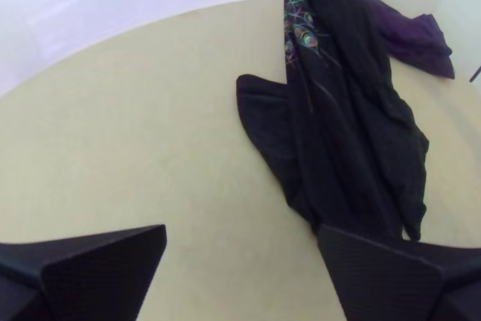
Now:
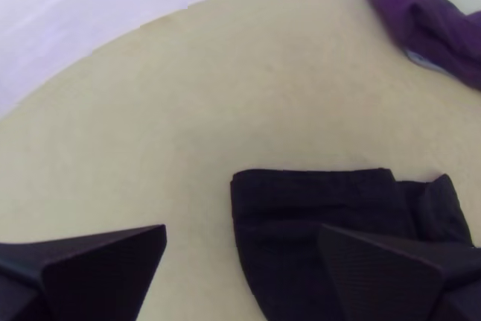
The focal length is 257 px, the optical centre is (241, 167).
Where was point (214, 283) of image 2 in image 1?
[220, 126]
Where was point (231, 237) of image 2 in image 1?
[231, 106]
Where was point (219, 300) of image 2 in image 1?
[223, 135]
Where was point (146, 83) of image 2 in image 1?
[184, 41]
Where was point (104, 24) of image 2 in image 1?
[147, 13]
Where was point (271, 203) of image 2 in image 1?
[254, 86]
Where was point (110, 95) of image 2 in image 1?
[161, 45]
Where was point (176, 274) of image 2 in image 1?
[198, 121]
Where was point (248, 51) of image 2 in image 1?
[245, 31]
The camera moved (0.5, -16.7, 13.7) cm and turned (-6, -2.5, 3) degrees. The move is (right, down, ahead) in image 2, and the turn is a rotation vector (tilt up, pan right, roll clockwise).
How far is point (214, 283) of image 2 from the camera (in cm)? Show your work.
In image 1: (220, 126)
Lens distortion: too large to triangulate
Depth ≈ 17.4 cm
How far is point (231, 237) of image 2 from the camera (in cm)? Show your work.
In image 1: (231, 106)
Lens distortion: small
Corrected for the turn = (231, 106) rotated by (6, 2.5, -3) degrees = (238, 77)
Shift in y = 77 − 237 = -160 px
Pixels from centre = 77 − 167 = -90 px
Depth = (focal length × move down − pixels from centre × move ahead) ÷ shift = (257 × (-16.7) − (-90) × 13.7) ÷ (-160) = (-4291.9 − (-1233)) ÷ (-160) = -3058.9 ÷ (-160) = 19.1 cm
